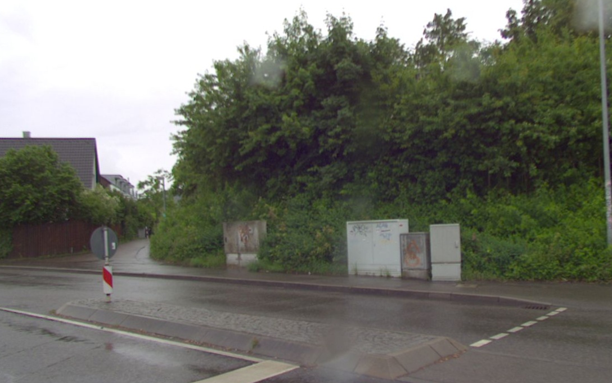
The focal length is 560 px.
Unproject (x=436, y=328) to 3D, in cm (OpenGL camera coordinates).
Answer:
(339, -346, -1430)

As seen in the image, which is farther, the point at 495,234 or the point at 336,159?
the point at 336,159

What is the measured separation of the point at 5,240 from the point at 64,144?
20.6 metres

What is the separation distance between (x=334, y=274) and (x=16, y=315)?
894 cm

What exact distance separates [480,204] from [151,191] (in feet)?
134

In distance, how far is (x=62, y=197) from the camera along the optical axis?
2790 cm

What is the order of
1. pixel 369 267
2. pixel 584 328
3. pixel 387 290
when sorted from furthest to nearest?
1. pixel 369 267
2. pixel 584 328
3. pixel 387 290

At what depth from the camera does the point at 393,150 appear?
62.7 feet

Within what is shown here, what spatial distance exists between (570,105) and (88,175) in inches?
1480

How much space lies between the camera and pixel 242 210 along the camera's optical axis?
22.0 meters

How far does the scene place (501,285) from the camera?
14123 millimetres

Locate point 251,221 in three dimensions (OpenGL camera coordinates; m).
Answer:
(-2.01, -1.07, -20.98)

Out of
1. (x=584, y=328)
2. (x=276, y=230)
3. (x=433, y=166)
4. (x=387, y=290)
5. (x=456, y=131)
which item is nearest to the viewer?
(x=387, y=290)

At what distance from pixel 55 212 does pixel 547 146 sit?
934 inches

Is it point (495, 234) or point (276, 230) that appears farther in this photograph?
point (276, 230)

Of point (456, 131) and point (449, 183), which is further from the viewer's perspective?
point (449, 183)

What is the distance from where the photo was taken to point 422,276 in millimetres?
14809

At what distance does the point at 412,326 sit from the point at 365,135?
679 centimetres

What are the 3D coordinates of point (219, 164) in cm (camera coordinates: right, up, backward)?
(-352, 106, -2320)

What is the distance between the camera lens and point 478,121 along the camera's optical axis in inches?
682

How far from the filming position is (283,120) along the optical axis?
67.3ft

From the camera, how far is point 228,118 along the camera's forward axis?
72.9ft

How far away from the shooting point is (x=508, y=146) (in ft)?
55.3
